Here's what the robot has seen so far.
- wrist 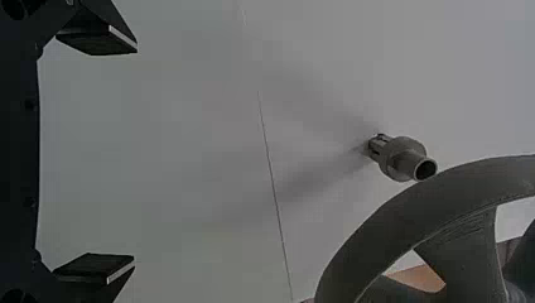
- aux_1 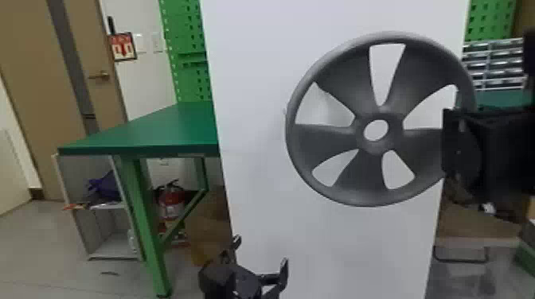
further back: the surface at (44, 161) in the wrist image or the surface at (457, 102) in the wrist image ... The surface at (457, 102) in the wrist image.
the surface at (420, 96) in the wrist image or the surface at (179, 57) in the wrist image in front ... The surface at (179, 57) in the wrist image.
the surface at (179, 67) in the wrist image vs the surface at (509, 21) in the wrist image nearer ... The surface at (179, 67) in the wrist image.
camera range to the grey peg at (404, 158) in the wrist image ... 0.383 m.
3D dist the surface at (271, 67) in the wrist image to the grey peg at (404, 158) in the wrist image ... 0.234 m.
